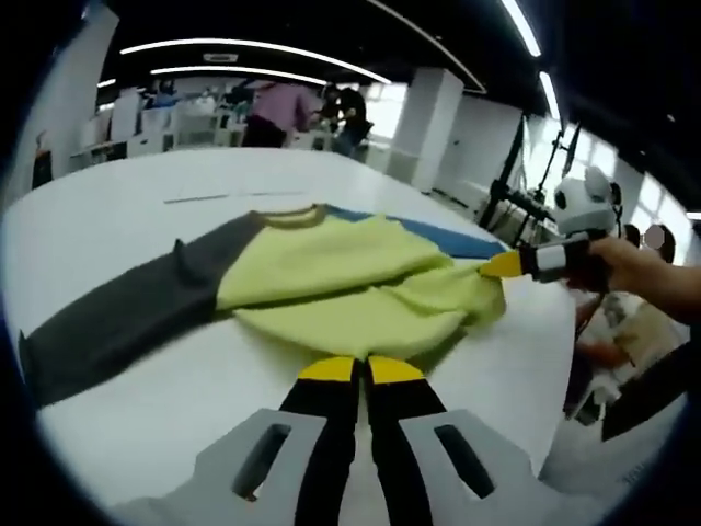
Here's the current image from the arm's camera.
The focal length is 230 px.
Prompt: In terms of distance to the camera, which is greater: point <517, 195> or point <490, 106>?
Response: point <490, 106>

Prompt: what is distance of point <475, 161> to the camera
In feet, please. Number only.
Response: 13.3

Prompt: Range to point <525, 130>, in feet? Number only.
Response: 1.8

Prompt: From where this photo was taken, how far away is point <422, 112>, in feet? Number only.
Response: 12.2

